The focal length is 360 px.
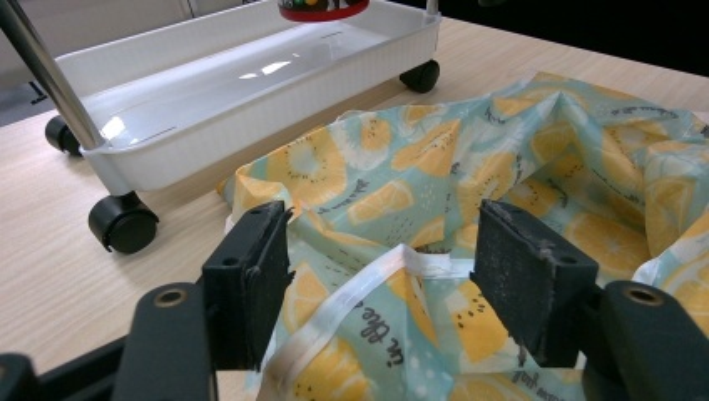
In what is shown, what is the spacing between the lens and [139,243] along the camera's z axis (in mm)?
245

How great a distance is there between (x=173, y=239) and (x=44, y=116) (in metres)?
0.290

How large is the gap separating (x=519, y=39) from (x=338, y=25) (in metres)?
0.234

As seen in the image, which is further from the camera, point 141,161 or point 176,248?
point 176,248

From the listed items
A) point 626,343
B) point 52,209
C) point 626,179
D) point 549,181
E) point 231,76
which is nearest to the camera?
point 626,343

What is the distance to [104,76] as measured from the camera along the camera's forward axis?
344 millimetres

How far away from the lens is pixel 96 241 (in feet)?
0.845

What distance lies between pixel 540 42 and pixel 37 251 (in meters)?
0.558

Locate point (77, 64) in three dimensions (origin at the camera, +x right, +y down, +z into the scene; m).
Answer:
(-0.252, -0.124, 0.328)

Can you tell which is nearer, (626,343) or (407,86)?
(626,343)

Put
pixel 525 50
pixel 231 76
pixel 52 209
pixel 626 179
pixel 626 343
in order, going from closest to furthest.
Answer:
pixel 626 343 → pixel 626 179 → pixel 52 209 → pixel 231 76 → pixel 525 50

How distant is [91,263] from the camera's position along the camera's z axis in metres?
0.243

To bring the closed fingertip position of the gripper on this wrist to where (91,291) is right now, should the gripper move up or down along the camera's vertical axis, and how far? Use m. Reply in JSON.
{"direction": "down", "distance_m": 0.050}

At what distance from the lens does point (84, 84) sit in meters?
0.336

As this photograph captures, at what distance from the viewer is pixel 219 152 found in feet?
0.814

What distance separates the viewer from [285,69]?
14.54 inches

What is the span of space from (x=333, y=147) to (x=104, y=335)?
0.170 metres

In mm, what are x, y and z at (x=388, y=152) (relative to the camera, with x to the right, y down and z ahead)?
(21, -29, 223)

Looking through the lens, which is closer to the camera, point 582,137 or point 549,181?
point 582,137

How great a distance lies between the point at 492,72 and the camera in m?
0.404

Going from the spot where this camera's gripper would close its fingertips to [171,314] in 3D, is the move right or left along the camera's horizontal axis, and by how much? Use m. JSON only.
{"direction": "left", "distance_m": 0.041}

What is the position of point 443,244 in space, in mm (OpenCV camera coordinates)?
(52, 25, 210)

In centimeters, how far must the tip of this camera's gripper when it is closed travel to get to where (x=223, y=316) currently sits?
5.7

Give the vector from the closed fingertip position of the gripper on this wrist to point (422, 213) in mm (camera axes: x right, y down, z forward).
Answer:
(26, -1, 80)

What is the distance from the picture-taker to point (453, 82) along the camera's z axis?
1.285 feet

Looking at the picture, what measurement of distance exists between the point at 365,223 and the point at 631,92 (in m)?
0.346

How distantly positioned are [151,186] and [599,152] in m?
0.270
